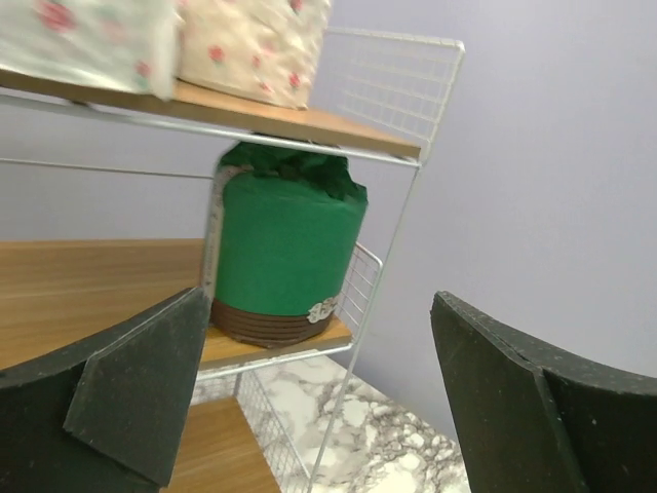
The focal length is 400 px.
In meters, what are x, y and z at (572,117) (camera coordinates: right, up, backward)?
(0.270, 0.150, -0.446)

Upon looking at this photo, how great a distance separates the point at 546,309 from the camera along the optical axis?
0.51 meters

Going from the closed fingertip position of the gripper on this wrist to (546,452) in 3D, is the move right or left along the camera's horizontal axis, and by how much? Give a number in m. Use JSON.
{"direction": "right", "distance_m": 0.044}

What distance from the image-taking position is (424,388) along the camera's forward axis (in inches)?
24.95

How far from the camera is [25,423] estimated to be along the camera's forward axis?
0.208 feet

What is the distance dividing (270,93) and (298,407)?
0.46 metres

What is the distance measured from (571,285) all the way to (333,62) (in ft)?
1.47

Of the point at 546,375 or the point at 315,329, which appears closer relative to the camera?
the point at 546,375

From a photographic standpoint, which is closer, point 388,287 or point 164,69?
point 164,69

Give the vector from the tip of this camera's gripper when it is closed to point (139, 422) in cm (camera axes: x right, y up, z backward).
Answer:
(-4.2, -2.4, 4.9)

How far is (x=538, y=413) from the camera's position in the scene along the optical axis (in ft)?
0.23

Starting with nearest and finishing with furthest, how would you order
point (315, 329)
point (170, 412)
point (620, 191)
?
point (170, 412)
point (315, 329)
point (620, 191)

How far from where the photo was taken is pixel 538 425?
7.2cm

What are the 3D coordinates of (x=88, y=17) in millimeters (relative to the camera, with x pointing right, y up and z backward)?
(-84, 81, -138)

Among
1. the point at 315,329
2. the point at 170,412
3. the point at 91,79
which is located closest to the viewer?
the point at 170,412

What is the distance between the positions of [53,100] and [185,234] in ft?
1.45

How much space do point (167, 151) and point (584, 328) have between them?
57.1cm

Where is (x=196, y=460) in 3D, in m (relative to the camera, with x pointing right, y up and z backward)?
(-0.155, -0.240, -0.457)

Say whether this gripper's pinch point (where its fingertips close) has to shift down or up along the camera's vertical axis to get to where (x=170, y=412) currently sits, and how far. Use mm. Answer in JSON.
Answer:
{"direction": "down", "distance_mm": 29}

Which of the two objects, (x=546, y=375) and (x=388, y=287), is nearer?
(x=546, y=375)

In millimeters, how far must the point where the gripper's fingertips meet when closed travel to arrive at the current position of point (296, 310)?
145

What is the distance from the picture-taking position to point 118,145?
470 mm

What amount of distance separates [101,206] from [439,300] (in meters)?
0.46

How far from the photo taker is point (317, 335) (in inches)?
12.71

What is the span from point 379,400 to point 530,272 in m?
0.30

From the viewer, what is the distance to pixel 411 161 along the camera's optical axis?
0.27 m

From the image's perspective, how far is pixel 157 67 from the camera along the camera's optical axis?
0.16m
